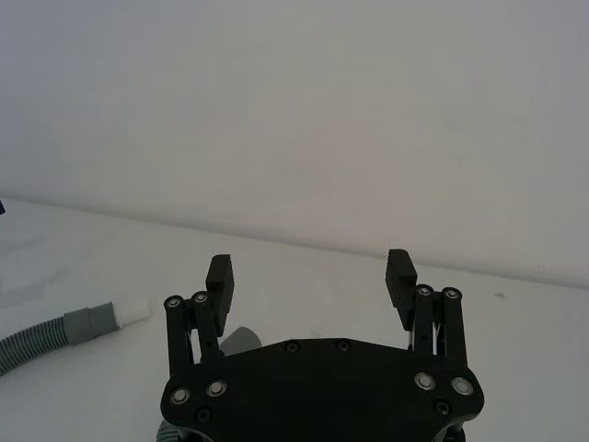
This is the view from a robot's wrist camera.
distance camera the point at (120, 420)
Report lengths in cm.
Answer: 25.5 centimetres
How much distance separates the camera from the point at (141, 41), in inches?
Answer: 15.6 inches
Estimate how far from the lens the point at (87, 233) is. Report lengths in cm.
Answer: 47.6 centimetres
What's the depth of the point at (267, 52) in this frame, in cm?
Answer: 38.3 centimetres
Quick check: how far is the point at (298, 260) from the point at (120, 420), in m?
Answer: 0.255 metres
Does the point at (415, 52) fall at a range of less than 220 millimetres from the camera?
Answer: no
